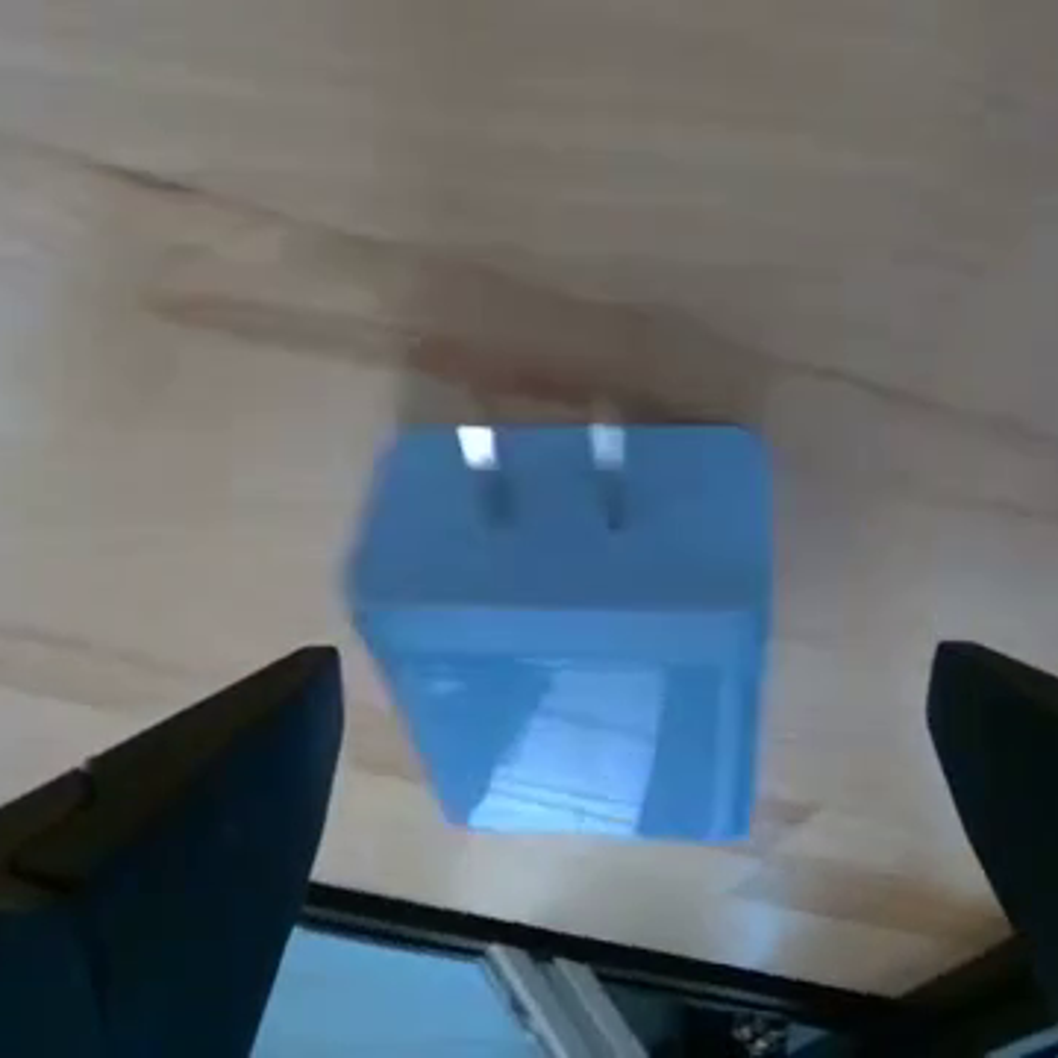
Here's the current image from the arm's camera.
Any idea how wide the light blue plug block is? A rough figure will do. 4 cm.
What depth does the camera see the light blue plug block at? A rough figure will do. 10 cm.
